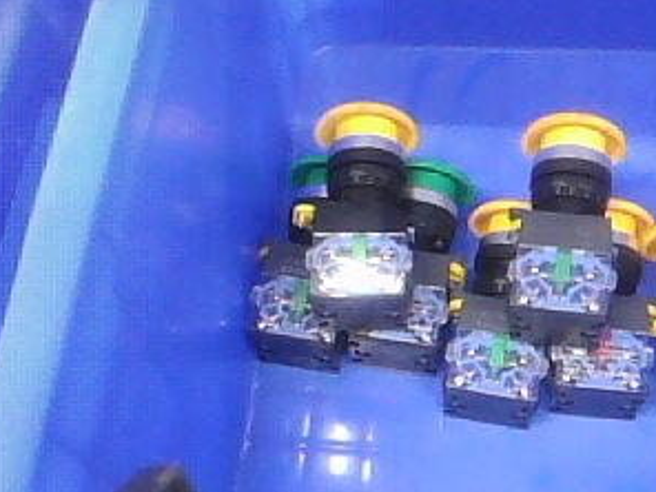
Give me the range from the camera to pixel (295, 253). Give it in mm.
408 millimeters
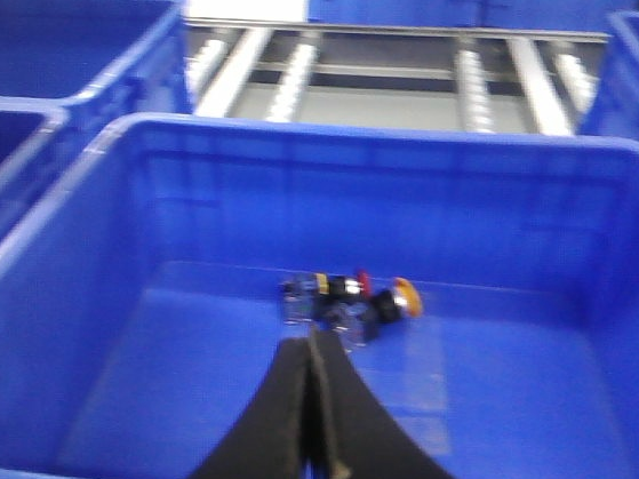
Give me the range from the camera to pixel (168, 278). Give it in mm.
548 millimeters
